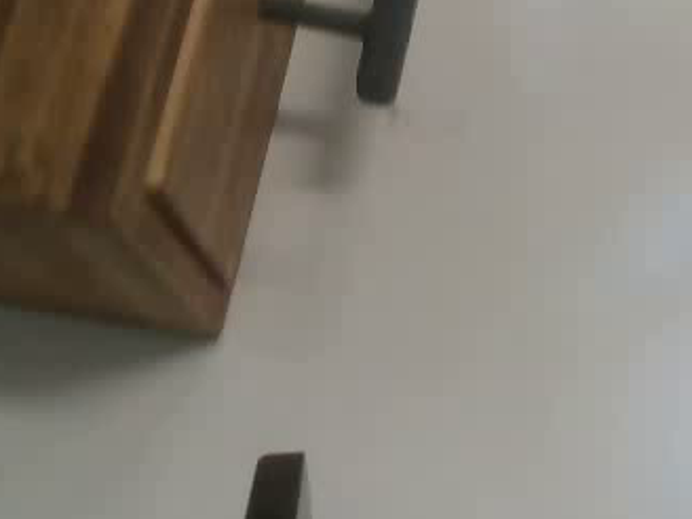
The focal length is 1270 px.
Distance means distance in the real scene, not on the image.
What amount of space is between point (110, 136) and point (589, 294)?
200mm

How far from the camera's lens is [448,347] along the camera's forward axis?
484 millimetres

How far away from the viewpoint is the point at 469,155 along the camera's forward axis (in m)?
0.507

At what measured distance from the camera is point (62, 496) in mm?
483

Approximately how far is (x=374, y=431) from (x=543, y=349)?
71 millimetres

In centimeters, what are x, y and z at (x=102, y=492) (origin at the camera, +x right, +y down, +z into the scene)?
(-9.1, 8.8, 48.2)

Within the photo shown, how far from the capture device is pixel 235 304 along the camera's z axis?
0.499m

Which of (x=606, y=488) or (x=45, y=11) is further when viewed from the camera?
(x=606, y=488)

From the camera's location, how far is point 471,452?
472 mm

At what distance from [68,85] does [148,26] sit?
0.030 metres

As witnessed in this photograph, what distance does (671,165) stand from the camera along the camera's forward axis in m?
0.496

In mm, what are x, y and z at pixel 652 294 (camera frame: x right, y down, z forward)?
(116, 13, 482)

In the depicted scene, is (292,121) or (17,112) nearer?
(17,112)

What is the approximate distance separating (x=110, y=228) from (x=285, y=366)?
0.430 ft

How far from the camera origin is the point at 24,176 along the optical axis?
37.3cm

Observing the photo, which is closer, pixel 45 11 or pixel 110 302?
pixel 45 11

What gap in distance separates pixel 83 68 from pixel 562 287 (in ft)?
0.670

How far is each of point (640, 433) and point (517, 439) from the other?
4.4 centimetres

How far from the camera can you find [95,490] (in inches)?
18.98

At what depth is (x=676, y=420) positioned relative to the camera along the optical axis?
0.467 metres

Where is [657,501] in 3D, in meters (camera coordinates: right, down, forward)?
(0.112, 0.087, 0.459)
